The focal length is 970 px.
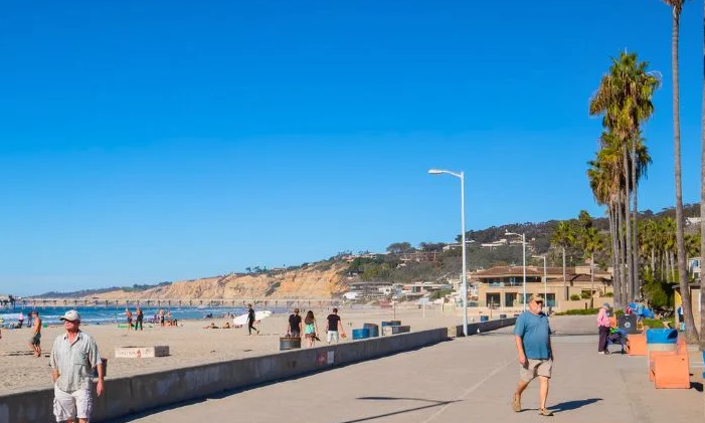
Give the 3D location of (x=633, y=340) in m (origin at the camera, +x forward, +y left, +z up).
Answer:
(29.98, -8.47, -3.88)

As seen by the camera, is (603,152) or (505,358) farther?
(603,152)

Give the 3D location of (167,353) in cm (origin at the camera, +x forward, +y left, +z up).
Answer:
(3552, 677, -518)

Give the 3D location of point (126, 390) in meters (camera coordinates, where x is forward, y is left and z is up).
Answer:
(14.30, 3.33, -2.64)

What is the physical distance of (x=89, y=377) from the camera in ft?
33.9

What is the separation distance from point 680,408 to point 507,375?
734 cm

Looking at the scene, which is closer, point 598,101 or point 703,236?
point 703,236

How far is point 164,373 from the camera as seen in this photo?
51.4 feet

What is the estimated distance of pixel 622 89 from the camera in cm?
5333

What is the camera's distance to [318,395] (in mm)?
17744

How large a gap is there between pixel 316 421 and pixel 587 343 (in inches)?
1053

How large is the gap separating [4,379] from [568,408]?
15758 mm

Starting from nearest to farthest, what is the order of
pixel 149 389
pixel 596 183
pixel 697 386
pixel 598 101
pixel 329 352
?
pixel 149 389 < pixel 697 386 < pixel 329 352 < pixel 598 101 < pixel 596 183

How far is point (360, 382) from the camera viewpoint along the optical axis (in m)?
20.5

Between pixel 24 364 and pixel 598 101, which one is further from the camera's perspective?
pixel 598 101

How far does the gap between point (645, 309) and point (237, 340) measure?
72.9 ft

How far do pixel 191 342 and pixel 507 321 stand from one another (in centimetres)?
2129

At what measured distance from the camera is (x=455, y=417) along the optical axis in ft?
46.8

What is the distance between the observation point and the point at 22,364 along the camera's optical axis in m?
31.9

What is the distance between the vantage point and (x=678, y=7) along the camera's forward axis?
111 feet

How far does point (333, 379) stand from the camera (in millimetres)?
21391

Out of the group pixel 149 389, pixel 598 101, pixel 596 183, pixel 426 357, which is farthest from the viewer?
pixel 596 183

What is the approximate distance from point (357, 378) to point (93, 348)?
11789 mm
